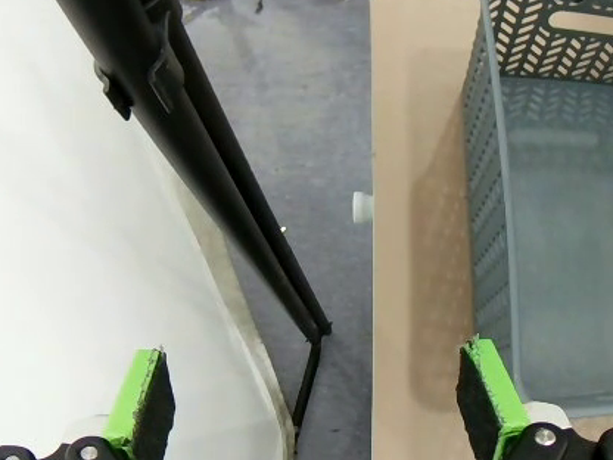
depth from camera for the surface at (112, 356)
24.7 inches

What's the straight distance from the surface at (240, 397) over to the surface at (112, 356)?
17.5 inches

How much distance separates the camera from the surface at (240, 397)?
40.2 inches

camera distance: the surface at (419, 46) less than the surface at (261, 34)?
yes

